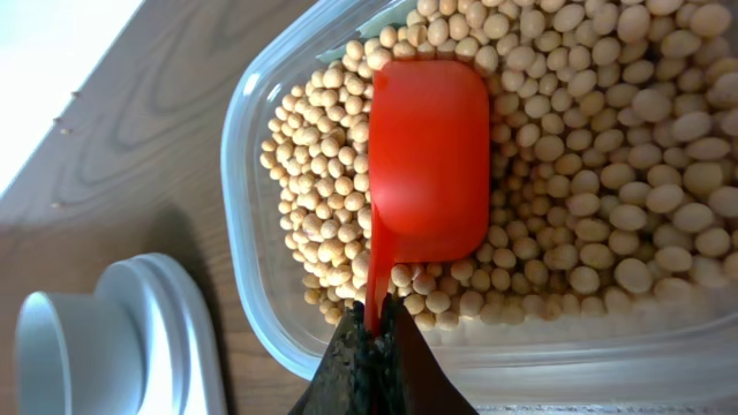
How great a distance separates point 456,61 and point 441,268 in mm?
60

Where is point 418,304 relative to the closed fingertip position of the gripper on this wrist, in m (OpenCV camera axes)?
(0.016, -0.005, 0.018)

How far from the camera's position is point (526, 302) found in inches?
3.85

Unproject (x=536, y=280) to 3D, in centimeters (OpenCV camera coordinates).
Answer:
(4.5, 2.0, 9.7)

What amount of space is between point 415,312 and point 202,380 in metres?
0.20

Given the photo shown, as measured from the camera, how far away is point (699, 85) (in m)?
0.08

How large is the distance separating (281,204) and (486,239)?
78 mm

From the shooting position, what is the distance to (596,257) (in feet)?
0.29

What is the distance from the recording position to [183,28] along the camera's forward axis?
0.31m

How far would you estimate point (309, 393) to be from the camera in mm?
62

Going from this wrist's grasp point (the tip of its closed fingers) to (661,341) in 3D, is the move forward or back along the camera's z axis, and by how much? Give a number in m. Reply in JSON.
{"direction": "back", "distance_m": 0.022}

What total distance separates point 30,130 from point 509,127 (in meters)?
0.65

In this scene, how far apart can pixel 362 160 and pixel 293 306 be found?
5.7 centimetres

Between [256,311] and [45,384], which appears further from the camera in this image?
[45,384]

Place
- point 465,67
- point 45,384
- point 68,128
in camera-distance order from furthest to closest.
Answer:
point 68,128 > point 45,384 > point 465,67

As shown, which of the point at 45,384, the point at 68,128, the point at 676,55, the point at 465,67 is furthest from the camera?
the point at 68,128

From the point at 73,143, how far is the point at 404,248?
527mm

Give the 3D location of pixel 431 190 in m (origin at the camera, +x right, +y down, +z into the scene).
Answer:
(0.017, -0.004, 0.095)

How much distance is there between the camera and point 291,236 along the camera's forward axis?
143mm

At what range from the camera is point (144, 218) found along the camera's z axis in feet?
1.13

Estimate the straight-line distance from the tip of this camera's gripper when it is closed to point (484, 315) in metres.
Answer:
0.03

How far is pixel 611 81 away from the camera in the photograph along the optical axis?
0.09 meters

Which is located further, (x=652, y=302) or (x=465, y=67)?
(x=465, y=67)

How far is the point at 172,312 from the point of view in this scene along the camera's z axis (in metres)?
0.25

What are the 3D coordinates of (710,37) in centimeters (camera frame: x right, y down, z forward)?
(7.1, -3.5, 7.6)

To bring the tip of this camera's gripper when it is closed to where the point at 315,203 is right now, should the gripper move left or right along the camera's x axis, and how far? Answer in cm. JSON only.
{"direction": "left", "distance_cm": 1.9}

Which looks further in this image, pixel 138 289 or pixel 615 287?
pixel 138 289
